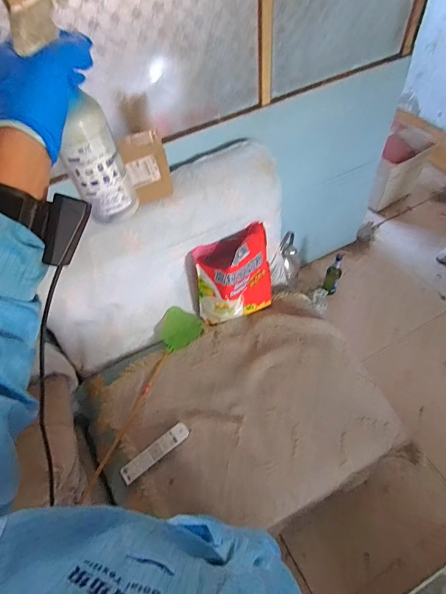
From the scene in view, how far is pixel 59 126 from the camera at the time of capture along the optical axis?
1.179ft

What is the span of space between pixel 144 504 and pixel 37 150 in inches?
36.79

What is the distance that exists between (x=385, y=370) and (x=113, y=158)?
1565 millimetres

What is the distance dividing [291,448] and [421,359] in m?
0.95

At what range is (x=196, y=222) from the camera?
1051 mm

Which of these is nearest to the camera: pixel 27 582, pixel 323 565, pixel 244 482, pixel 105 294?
pixel 27 582

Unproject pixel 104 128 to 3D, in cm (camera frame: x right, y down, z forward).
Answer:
(-13.1, -18.7, 39.8)

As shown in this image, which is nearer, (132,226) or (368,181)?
(132,226)

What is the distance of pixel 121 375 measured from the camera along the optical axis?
45.95 inches

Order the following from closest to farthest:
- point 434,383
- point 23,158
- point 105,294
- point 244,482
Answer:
point 23,158 < point 244,482 < point 105,294 < point 434,383

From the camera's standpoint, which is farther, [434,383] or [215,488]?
[434,383]

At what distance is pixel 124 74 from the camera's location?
930 millimetres

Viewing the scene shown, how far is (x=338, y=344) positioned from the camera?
1208 millimetres

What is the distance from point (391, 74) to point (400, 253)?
37.54 inches

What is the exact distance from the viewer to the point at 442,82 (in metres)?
2.23

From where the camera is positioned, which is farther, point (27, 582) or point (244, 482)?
point (244, 482)

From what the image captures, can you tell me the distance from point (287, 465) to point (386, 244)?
1.51 m

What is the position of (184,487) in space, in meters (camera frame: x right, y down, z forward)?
(-0.105, 0.516, 0.977)

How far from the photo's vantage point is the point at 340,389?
1.10m

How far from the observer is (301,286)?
6.120ft

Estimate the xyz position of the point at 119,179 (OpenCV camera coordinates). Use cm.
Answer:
(-12.6, -14.3, 43.7)

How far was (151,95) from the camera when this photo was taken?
3.295ft

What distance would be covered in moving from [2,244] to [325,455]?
998 mm
